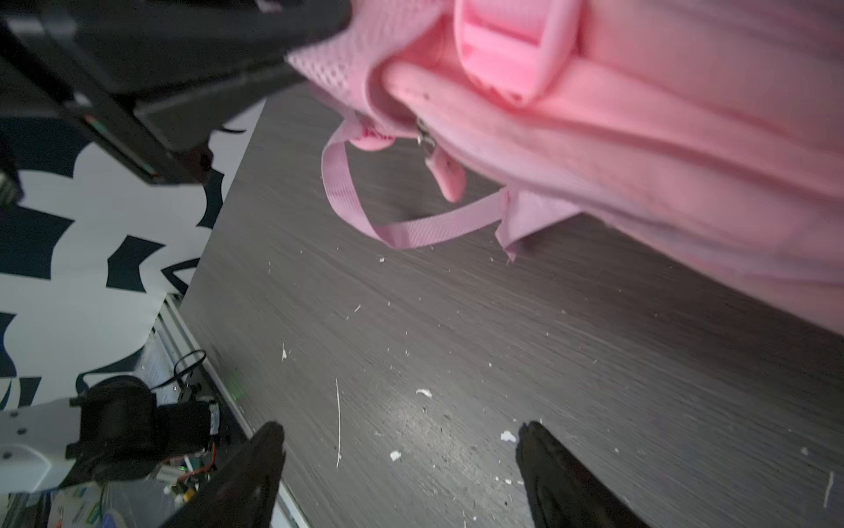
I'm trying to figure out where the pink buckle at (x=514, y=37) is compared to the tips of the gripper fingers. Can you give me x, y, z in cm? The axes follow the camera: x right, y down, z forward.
(3.0, -10.6, -1.7)
